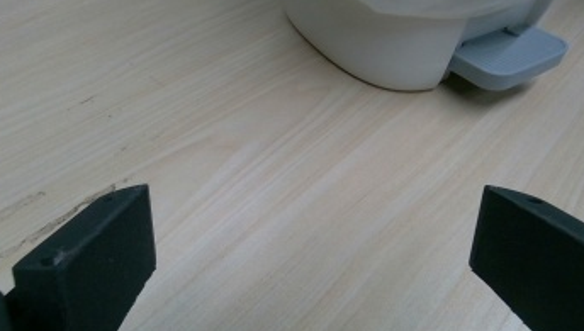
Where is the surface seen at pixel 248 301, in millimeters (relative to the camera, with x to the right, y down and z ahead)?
(-19, 59, 157)

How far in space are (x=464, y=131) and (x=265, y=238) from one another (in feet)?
0.454

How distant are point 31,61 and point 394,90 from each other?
26.7 cm

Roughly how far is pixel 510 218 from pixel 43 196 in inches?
8.31

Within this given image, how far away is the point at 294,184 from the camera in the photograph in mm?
197

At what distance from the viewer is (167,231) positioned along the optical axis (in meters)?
0.177

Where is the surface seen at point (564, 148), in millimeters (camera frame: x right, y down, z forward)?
(158, -10, 218)

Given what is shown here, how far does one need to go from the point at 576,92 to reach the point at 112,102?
1.011 ft

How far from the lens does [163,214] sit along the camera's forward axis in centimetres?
18.3

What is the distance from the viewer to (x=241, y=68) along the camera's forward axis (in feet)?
0.870

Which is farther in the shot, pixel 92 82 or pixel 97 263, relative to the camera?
pixel 92 82

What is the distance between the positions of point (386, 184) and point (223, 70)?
0.466 feet

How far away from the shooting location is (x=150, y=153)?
0.691ft

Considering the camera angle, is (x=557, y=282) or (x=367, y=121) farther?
(x=367, y=121)

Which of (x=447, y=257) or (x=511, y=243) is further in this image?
(x=447, y=257)

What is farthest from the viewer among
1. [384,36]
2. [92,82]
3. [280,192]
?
[92,82]

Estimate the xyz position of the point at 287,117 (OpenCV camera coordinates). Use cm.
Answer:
(-0.3, -2.9, 23.1)

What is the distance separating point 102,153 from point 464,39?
23.0 cm

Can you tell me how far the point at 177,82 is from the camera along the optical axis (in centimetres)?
25.5

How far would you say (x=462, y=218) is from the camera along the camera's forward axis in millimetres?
186

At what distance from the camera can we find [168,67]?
0.876ft

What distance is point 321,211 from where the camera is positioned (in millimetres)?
187

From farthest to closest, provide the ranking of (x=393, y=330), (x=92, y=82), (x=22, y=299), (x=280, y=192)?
(x=92, y=82)
(x=280, y=192)
(x=393, y=330)
(x=22, y=299)
